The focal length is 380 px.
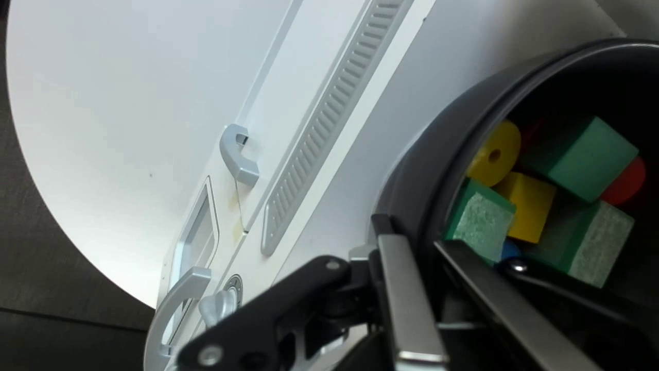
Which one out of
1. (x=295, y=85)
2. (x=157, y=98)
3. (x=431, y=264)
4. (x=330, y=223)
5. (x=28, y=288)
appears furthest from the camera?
(x=28, y=288)

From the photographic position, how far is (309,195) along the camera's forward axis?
209 mm

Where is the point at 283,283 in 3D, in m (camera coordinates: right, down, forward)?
(-0.013, 0.027, 0.107)

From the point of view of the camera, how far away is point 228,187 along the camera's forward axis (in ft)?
1.329

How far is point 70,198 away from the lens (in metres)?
0.610

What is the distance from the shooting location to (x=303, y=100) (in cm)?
28.6

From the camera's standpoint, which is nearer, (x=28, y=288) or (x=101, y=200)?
(x=101, y=200)

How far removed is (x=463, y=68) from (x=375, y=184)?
7.0cm

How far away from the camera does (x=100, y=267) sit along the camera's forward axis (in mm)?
687

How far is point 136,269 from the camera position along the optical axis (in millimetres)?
706

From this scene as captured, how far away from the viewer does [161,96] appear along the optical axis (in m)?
0.572

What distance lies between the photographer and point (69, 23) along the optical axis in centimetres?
49.9

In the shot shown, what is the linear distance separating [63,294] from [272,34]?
1519 millimetres

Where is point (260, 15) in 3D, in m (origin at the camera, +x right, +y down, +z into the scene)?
(-0.105, -0.255, 0.557)

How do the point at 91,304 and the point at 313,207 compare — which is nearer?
the point at 313,207

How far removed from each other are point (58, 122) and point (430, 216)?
2.005 ft

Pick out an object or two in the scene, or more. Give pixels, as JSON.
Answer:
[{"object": "bowl", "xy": [437, 139]}]

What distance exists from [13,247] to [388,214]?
5.646 ft
